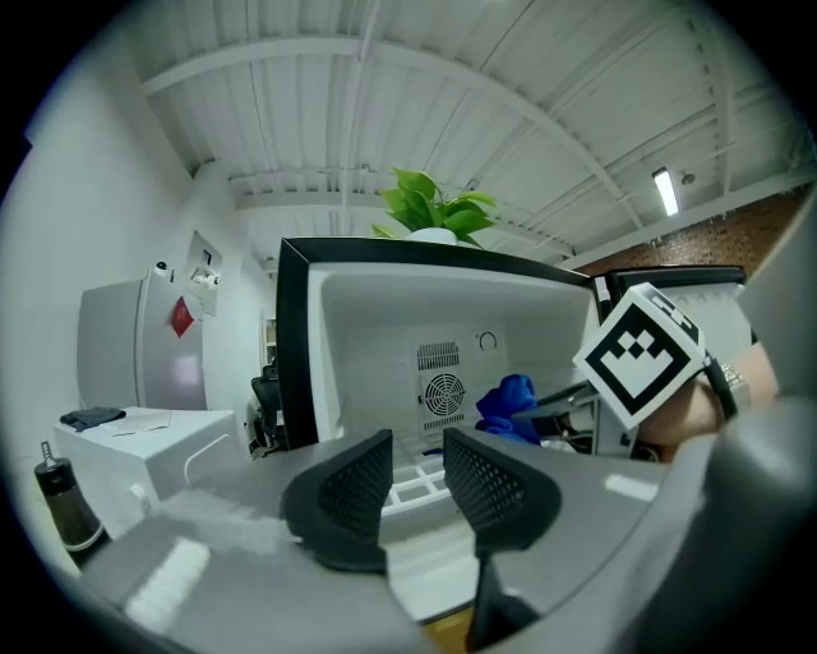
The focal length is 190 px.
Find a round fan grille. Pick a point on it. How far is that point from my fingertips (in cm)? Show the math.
Where the fingertips would meet: pixel (429, 420), depth ≈ 11.0 cm
Round fan grille: pixel (443, 391), depth ≈ 34.9 cm
Ahead = object depth − fingertip depth = 34.9 − 11.0 = 23.9 cm
Right of the fingertips ≈ 4.3 cm
Down from the fingertips ≈ 5.7 cm
Total distance = √(ahead² + right² + down²) = √(23.9² + 4.3² + 5.7²) = 24.9 cm
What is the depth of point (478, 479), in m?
0.075
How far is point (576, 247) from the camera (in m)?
3.195
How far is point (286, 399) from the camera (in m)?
0.103
